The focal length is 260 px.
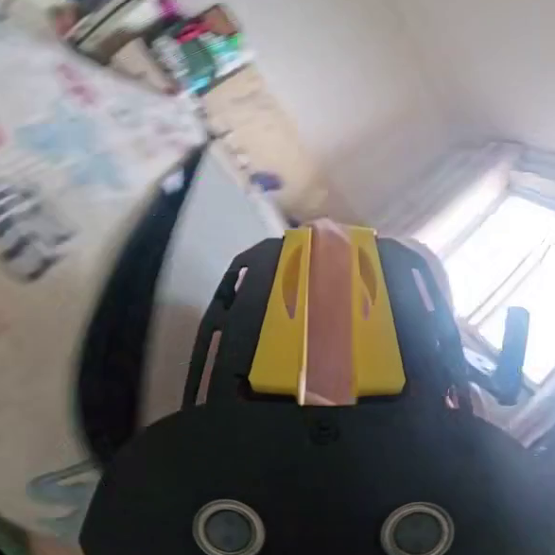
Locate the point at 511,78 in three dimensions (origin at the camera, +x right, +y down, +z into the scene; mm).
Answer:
(2107, -1764, 1293)

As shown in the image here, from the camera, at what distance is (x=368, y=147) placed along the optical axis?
2.59m

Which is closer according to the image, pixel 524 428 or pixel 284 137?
pixel 524 428

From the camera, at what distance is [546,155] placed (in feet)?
5.15

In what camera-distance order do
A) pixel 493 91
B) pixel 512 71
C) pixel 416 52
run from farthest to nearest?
pixel 416 52, pixel 493 91, pixel 512 71

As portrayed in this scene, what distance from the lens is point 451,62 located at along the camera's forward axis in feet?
5.79

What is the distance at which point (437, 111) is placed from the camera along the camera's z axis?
248.5cm

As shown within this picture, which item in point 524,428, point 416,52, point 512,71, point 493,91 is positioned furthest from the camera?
point 416,52

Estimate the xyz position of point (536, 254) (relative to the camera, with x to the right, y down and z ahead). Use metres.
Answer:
(2.274, -0.079, 1.616)

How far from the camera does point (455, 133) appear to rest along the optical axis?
100.46 inches

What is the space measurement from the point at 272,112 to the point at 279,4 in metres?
1.11

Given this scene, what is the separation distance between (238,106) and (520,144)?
303.1cm

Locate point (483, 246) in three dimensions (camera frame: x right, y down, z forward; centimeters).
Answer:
(204.0, -23.1, 211.0)

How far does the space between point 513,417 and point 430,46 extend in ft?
11.36

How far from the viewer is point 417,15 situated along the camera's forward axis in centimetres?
157.6

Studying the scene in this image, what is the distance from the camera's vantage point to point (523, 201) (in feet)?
6.36

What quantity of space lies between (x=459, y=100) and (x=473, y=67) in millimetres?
546

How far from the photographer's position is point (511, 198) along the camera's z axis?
207.2 centimetres

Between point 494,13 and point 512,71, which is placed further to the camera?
point 512,71

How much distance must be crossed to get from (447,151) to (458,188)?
3.139ft

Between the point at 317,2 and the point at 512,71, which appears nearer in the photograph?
the point at 512,71

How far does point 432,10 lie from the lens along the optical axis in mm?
1395

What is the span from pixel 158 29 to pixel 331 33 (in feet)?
5.48
